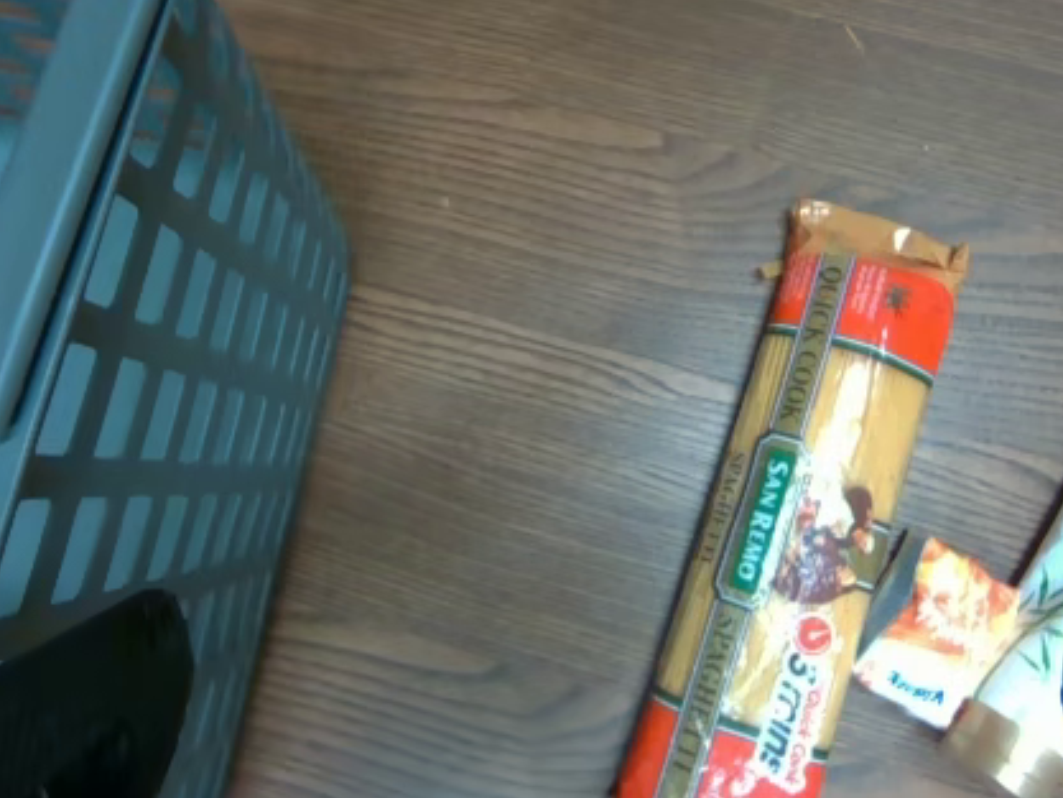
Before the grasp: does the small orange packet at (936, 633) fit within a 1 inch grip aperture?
no
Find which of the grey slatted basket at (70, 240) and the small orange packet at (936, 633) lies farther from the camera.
small orange packet
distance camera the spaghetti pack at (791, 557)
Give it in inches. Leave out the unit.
14.6
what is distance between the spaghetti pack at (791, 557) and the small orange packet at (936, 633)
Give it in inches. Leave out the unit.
2.9
